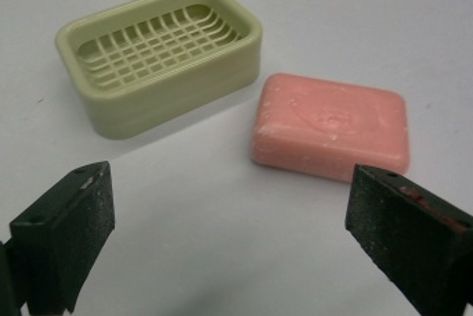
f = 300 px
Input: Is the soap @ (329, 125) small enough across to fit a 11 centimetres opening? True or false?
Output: true
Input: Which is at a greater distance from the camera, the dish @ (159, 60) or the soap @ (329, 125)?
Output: Looks like the dish.
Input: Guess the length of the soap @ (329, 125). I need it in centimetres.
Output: close to 7.5 centimetres
